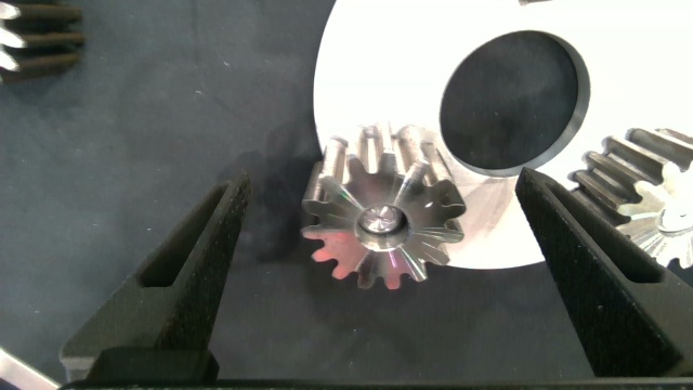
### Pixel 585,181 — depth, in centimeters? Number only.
12.5

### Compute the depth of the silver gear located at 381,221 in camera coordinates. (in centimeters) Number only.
10.9

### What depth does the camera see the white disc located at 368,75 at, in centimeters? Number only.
12.0

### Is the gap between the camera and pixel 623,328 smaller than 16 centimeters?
Yes.

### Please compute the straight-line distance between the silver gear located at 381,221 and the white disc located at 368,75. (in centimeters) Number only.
5.1

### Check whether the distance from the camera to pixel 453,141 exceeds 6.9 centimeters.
Yes.

